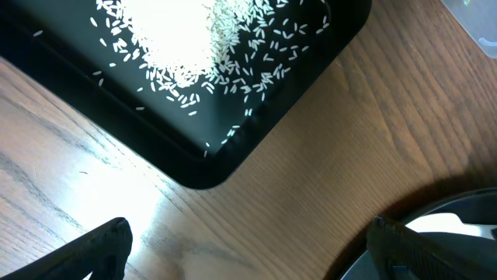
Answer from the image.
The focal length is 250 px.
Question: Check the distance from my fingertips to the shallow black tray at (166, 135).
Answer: Roughly 13.3 cm.

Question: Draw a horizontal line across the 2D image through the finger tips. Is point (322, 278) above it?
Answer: No.

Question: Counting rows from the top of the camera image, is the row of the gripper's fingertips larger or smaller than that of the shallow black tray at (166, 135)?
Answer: Larger.

